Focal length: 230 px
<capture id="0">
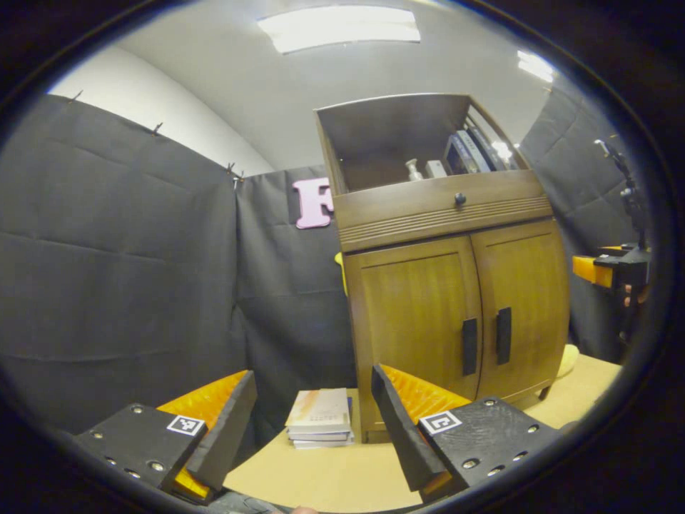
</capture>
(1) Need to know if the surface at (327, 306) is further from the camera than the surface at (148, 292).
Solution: Yes
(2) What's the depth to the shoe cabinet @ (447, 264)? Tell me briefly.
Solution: 499 millimeters.
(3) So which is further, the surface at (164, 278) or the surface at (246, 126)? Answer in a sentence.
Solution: The surface at (246, 126) sits farther back.
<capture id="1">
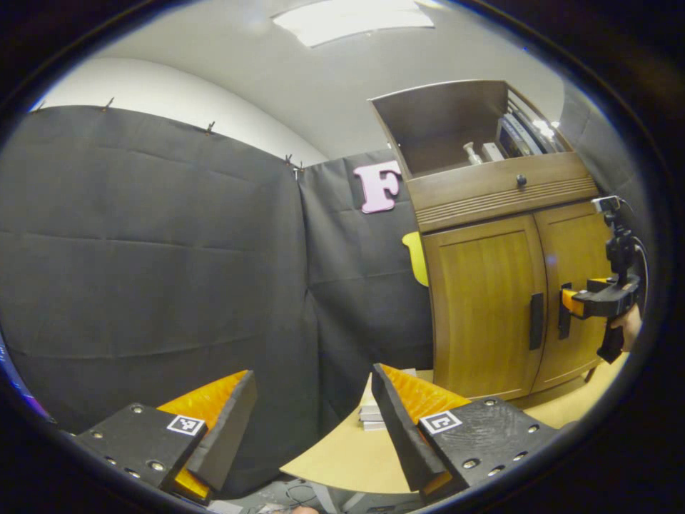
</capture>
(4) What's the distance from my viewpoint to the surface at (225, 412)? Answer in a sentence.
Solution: Its depth is about 77 millimeters.
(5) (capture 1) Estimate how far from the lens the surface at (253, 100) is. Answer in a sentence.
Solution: The surface at (253, 100) sits about 1699 millimeters away.
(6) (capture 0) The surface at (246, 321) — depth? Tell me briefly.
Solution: 1017 millimeters.
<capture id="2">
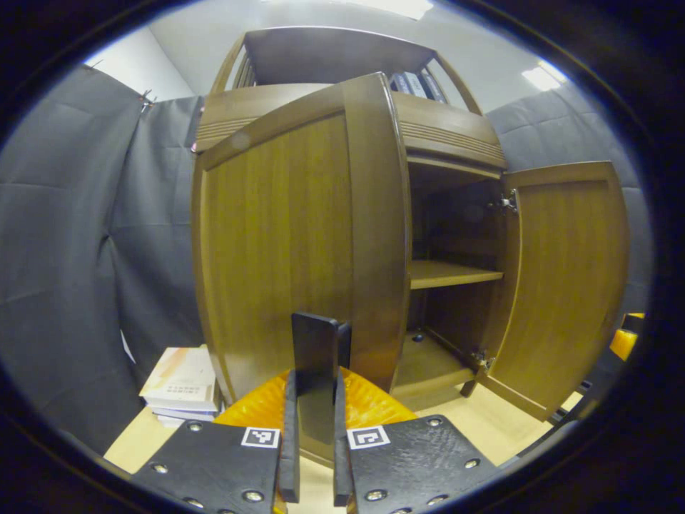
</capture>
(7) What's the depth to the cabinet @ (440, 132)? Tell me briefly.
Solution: 342 millimeters from the camera.
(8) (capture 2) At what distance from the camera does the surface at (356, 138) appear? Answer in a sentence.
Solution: I'd estimate 125 millimeters.
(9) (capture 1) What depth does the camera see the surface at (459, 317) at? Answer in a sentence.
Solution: The camera is 461 millimeters from the surface at (459, 317).
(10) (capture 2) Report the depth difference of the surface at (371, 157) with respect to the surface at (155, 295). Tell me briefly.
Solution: Approximately -554 millimeters.
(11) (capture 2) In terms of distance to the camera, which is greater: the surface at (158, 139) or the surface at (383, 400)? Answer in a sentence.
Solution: The surface at (158, 139) is the farther one.
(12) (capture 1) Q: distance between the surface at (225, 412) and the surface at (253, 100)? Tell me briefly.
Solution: 2651 millimeters
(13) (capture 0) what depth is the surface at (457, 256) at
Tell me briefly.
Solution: Close to 500 millimeters.
